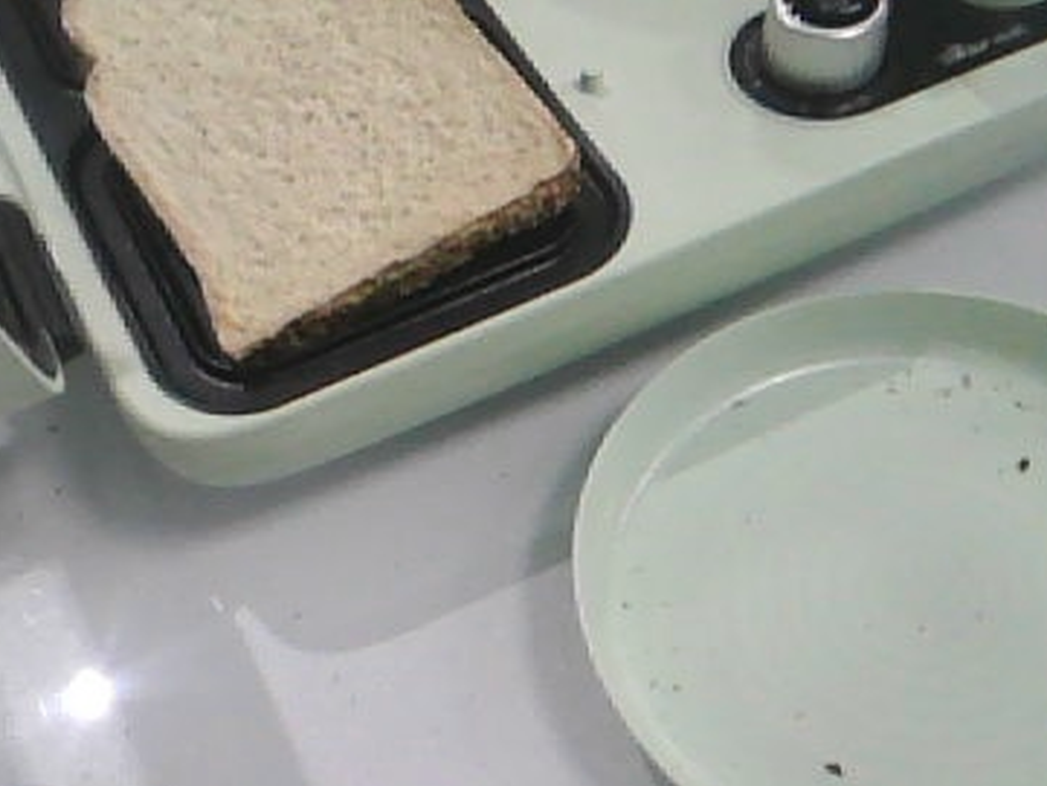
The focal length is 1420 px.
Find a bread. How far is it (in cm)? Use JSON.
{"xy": [308, 111], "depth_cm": 37.9}
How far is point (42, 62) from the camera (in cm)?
41.8
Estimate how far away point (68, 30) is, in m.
0.397
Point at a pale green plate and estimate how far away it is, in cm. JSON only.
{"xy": [929, 558], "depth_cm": 38.5}
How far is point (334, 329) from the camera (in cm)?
36.4
